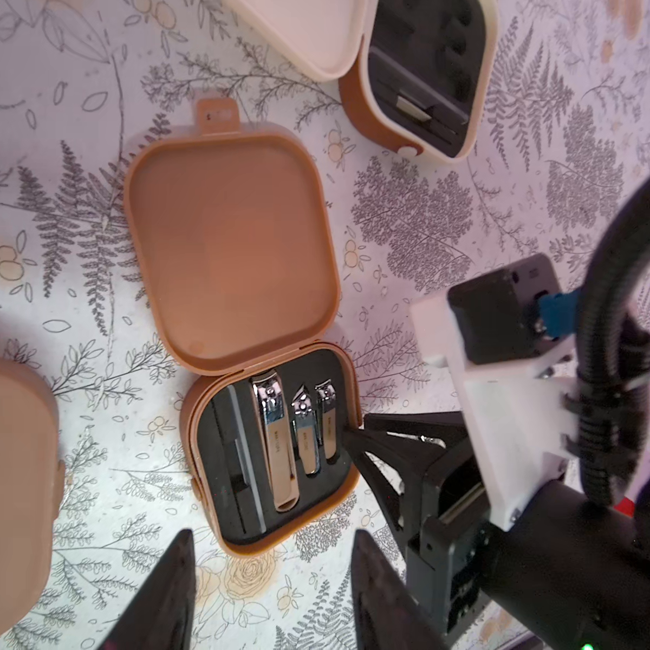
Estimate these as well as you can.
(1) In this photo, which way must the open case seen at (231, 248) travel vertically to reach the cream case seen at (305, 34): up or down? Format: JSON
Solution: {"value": "up"}
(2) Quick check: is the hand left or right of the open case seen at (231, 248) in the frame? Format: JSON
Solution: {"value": "right"}
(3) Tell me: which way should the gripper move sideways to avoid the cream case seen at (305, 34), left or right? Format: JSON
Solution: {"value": "left"}
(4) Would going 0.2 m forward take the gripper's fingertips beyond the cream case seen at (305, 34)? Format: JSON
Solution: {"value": true}
